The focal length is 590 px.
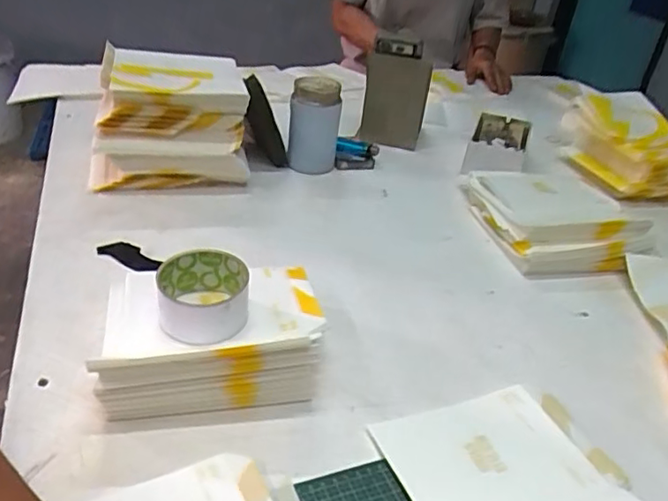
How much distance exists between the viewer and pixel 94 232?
2.363 ft

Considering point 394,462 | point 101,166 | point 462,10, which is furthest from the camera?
point 462,10

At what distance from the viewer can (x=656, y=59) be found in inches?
92.98

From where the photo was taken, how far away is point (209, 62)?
37.54 inches

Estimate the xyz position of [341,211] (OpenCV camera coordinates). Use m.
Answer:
(0.010, -0.058, 0.863)

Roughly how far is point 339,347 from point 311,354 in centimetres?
12.7

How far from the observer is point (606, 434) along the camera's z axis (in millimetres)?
552

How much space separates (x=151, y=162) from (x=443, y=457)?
0.577 meters

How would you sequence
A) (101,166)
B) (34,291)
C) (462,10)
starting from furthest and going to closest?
(462,10)
(101,166)
(34,291)

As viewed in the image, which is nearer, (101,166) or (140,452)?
(140,452)

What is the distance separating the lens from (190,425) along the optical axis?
491 millimetres

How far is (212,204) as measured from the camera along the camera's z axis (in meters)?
0.855

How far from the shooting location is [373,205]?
879mm

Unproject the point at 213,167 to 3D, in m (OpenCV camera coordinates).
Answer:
(-0.176, -0.121, 0.844)

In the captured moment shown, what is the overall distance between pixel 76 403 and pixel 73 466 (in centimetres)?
6.6

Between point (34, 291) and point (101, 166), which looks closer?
point (34, 291)

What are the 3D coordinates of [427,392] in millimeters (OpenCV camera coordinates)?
(87, 134, 560)

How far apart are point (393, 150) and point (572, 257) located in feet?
1.355

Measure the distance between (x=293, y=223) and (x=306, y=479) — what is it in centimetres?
42.7

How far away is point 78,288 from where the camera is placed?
0.627m

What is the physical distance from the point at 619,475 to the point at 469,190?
513mm

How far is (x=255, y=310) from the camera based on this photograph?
560 mm

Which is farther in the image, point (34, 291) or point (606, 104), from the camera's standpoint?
point (606, 104)
